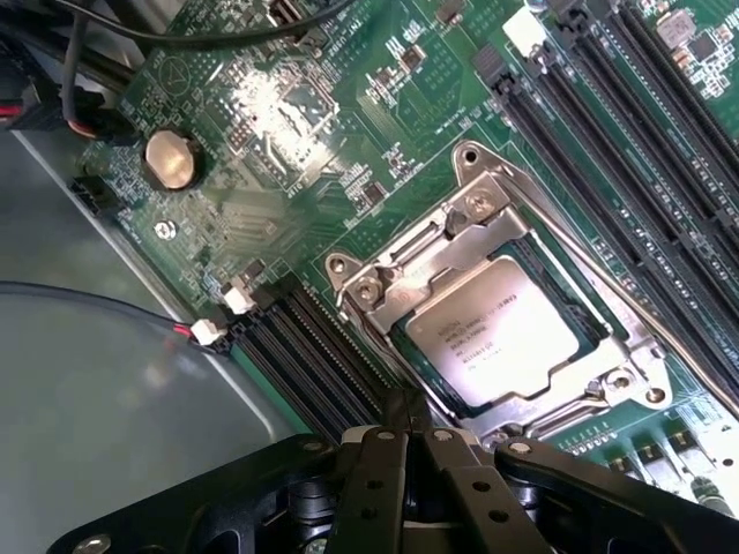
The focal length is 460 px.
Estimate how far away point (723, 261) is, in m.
0.124
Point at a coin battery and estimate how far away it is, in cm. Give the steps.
Location: (172, 158)
Endpoints: (153, 135), (190, 181)
Apparent span = √((190 − 153)² + (181 − 135)²) = 59 px
Physical span ≈ 2.1 cm
Depth = focal length × physical span ÷ apparent span = 460 × 2.1 ÷ 59 = 16.4 cm
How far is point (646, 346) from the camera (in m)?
0.137
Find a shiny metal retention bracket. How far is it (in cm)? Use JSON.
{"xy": [462, 218], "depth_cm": 13.9}
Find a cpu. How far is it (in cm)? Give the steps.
Location: (492, 330)
Endpoints: (444, 378), (545, 295)
Apparent span = √((545 − 444)² + (378 − 295)²) = 131 px
Physical span ≈ 4.3 cm
Depth = focal length × physical span ÷ apparent span = 460 × 4.3 ÷ 131 = 15.1 cm
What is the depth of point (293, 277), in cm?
16.3
